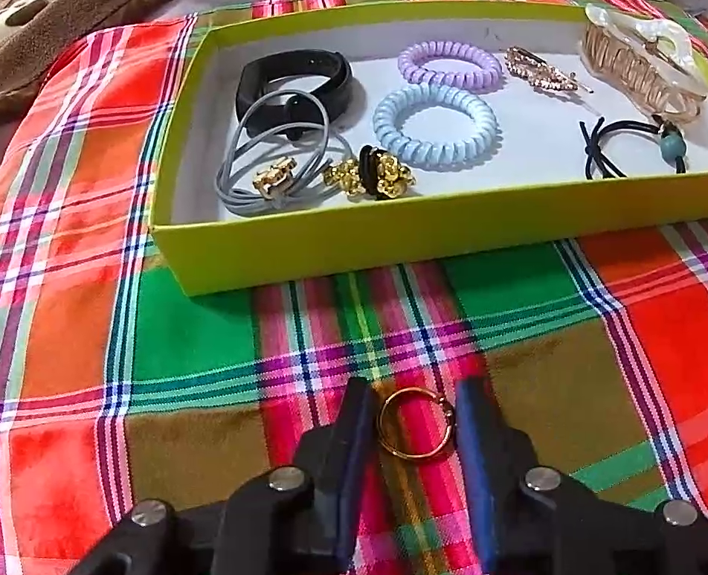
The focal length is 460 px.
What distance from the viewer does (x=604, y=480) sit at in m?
0.108

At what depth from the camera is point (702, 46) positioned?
0.833 ft

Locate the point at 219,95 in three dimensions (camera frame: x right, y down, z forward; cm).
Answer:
(-7.1, -9.6, 21.2)

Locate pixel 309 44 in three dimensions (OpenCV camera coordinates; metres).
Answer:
(-0.027, -0.130, 0.222)

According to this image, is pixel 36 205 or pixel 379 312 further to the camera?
pixel 36 205

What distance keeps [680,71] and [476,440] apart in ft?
0.750

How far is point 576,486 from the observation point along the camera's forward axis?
0.072 m

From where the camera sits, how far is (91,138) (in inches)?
8.22

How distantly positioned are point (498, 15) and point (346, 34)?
3.47 inches

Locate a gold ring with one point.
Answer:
(414, 423)

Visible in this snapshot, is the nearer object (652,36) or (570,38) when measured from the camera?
(652,36)

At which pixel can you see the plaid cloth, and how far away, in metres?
(678, 343), 0.127 metres

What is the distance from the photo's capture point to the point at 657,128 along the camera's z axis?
17.9 cm

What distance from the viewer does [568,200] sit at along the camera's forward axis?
0.434 feet

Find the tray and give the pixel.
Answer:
(457, 224)

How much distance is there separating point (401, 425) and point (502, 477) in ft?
0.156

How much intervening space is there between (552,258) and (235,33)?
0.194m

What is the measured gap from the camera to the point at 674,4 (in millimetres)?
750

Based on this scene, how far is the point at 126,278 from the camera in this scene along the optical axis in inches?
6.17

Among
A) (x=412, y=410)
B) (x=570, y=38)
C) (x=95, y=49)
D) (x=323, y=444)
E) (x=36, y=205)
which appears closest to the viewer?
(x=323, y=444)
